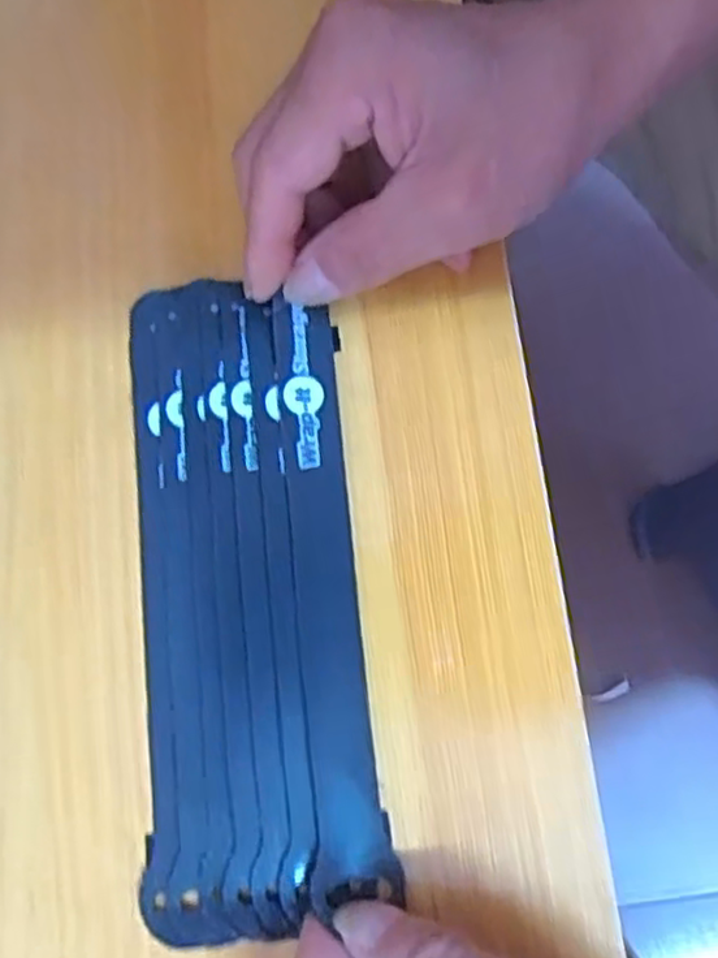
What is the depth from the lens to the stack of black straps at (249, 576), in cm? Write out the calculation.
Edge pixels: (237, 282), (253, 938)
Real size across the view ≈ 20.5 cm
Apparent size = √((253 − 237)² + (938 − 282)²) = 656 px
Focal length ≈ 840 px
Distance from the camera = focal length × real size / apparent size = 840 × 20.5 / 656 = 26.2 cm
